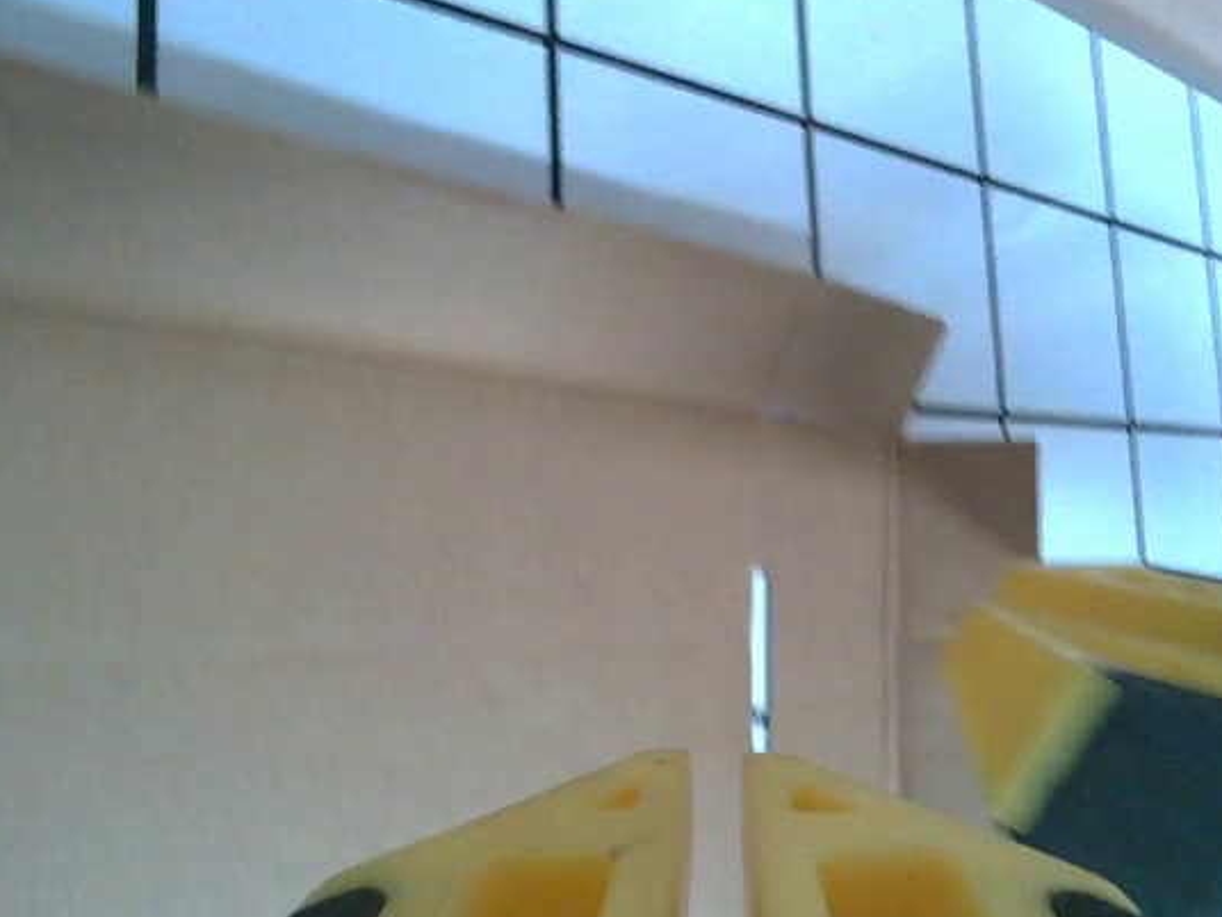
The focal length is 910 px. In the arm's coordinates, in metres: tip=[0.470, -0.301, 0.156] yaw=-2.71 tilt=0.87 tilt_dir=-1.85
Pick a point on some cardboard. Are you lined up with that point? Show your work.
Cardboard: pixel (390, 477)
Spot straight below the gripper: (328, 692)
Gap right in the picture ~ 0.011 m
Gap up in the picture ~ 0.051 m
Picture right, in the arm's axes = (cos(yaw), sin(yaw)) = (cos(-2.71), sin(-2.71)) = (-0.908, -0.418)
Picture up, in the arm's axes = (-sin(yaw), cos(yaw)) = (0.418, -0.908)
Move = gap right * picture right + gap up * picture up = 0.011 * (-0.908, -0.418) + 0.051 * (0.418, -0.908) = (0.011, -0.051) m
Goal = tip + move = (0.470, -0.301) + (0.011, -0.051) = (0.481, -0.352) m
Distance to move = sqrt(0.011**2 + (-0.051)**2) = 0.052 m
Lined up (within 0.02 m)? 0.052 >= 0.02, so no
